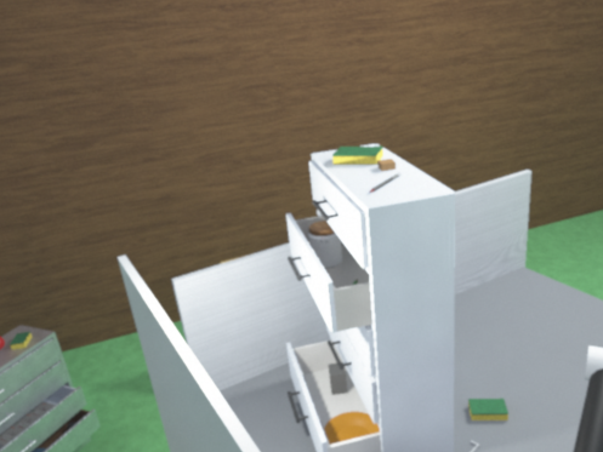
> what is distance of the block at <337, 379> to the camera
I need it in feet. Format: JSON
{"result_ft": 5.3}
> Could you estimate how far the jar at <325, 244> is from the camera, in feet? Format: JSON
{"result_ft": 4.8}
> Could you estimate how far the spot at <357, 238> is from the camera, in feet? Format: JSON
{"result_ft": 3.8}
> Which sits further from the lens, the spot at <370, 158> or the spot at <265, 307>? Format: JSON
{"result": "spot at <265, 307>"}
